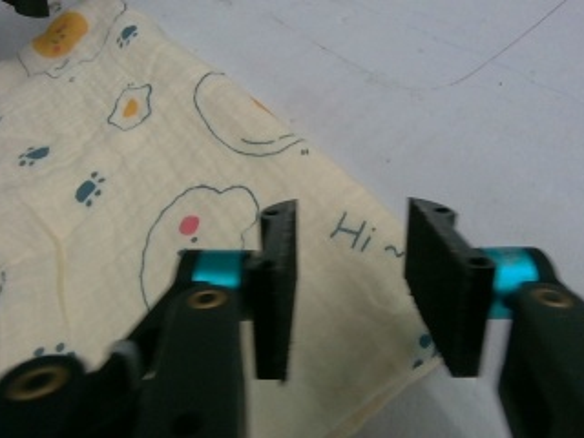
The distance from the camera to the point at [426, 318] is 3.4 inches.
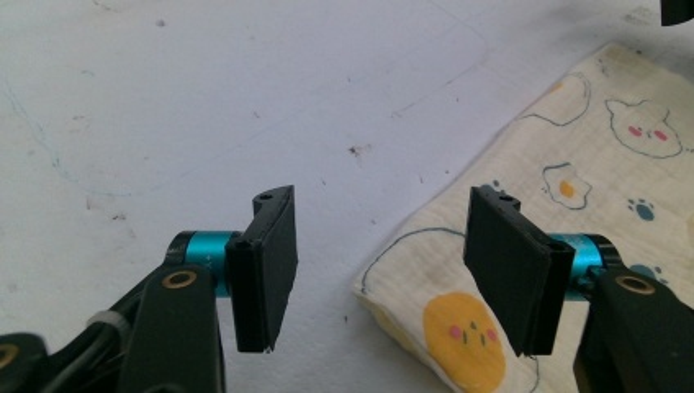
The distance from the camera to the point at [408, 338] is 5.1 inches.
